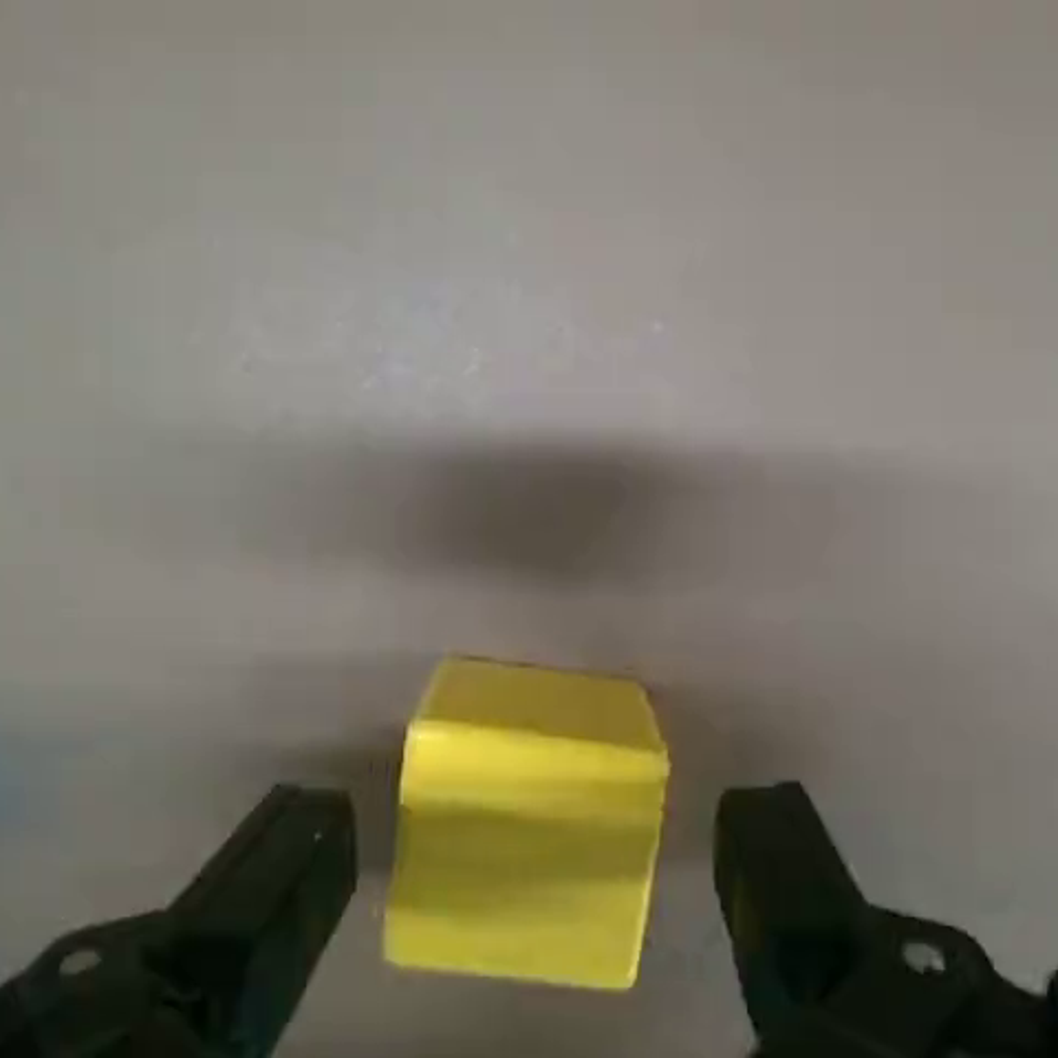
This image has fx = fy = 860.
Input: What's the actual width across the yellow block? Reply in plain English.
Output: About 4.9 centimeters, judging by the image.
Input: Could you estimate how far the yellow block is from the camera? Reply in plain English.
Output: I'd say 15.7 centimeters.
